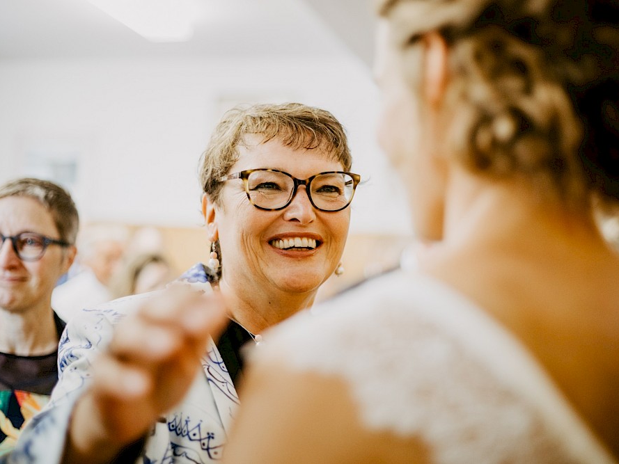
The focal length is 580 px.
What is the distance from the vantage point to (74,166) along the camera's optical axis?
7253 mm

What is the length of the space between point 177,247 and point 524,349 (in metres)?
6.51

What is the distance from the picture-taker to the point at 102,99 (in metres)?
7.31

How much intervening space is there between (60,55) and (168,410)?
25.2 feet

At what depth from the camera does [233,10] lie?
570cm

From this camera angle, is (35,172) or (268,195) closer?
(268,195)

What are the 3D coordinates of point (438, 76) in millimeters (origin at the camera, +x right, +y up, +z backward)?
(151, 183, -675)

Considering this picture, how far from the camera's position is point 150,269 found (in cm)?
419

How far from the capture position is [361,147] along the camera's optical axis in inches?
261

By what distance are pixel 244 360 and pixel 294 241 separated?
394 mm

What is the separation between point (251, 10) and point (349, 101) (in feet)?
5.23

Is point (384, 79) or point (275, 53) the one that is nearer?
point (384, 79)

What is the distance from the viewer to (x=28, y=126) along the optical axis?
24.7 feet

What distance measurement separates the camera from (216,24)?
6.05 m

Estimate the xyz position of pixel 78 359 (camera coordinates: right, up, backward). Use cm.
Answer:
(-45, -25, -113)

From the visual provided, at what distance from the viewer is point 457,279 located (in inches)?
24.6

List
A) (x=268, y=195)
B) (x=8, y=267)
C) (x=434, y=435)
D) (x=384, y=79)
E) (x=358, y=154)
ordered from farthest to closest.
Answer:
(x=358, y=154) > (x=8, y=267) > (x=268, y=195) > (x=384, y=79) > (x=434, y=435)

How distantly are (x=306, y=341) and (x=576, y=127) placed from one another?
1.29 feet

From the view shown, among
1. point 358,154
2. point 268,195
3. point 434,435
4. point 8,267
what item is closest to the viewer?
point 434,435

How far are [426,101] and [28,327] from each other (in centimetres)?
188

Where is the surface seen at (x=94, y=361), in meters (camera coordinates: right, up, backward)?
(-0.41, -0.25, -1.10)

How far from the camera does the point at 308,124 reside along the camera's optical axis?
1653 millimetres

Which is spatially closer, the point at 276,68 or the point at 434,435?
the point at 434,435
